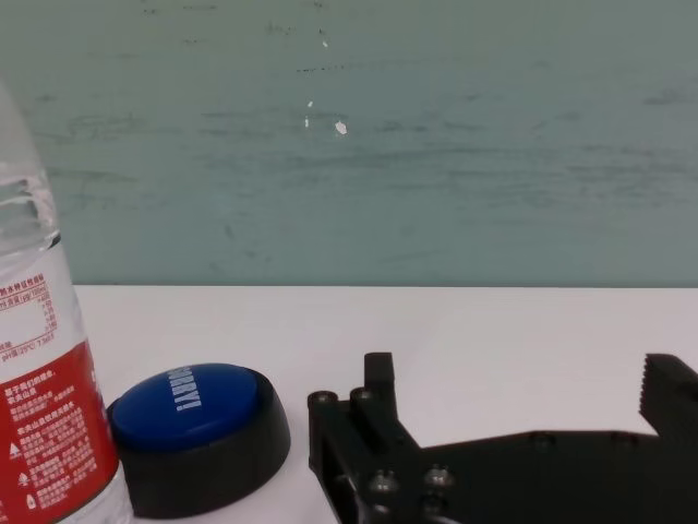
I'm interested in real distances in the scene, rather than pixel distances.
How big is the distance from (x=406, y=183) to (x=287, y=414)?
0.676 feet

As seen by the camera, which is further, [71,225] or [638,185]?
[71,225]

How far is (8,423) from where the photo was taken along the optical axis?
0.21m

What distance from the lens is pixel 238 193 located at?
0.52m

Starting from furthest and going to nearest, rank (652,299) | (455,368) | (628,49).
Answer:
(652,299), (628,49), (455,368)

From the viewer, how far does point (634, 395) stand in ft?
1.09

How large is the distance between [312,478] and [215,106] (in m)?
0.31

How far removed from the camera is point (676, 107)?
0.42m

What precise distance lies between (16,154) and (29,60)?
0.39m

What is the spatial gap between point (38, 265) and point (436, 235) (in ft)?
1.06

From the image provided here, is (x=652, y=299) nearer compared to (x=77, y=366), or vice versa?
(x=77, y=366)

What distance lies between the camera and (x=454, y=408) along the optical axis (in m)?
0.34

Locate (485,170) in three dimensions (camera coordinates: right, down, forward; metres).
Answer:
(0.089, -0.070, 0.464)

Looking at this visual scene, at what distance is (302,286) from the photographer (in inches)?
20.88

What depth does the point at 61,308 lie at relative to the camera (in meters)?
0.22

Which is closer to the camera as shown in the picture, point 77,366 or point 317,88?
point 77,366

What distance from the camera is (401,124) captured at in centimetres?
46.9

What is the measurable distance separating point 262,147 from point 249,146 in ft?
0.04

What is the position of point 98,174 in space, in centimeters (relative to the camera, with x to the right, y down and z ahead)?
(-21.6, -8.0, 55.1)

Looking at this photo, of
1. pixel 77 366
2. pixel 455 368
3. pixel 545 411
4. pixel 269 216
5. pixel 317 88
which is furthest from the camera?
pixel 269 216

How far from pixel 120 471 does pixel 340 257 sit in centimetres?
29.0

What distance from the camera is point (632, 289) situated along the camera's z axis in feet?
1.51

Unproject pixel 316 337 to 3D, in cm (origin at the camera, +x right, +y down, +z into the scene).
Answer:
(-2.8, 4.4, 43.7)
